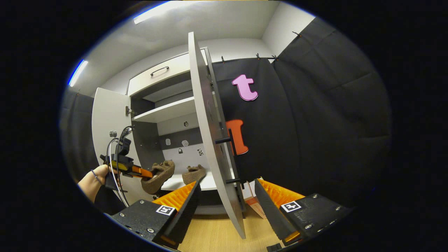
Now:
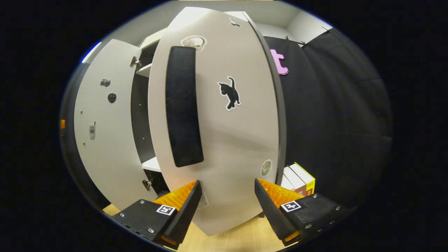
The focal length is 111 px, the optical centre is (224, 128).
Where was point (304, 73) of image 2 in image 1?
[274, 93]
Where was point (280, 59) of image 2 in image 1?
[249, 84]
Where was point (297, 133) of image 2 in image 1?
[270, 150]
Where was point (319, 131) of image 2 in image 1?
[292, 144]
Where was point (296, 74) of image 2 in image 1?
[265, 96]
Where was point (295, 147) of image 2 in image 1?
[271, 161]
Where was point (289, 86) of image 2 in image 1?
[260, 110]
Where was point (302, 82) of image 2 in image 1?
[272, 103]
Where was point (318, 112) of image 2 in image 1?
[290, 127]
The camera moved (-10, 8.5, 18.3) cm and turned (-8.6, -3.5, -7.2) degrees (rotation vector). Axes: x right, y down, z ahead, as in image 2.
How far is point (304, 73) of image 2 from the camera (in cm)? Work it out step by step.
In image 1: (274, 93)
Lens distortion: too large to triangulate
Estimated depth ≈ 63.7 cm
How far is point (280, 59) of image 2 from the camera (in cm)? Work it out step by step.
In image 1: (249, 84)
Lens distortion: too large to triangulate
Estimated depth ≈ 65.1 cm
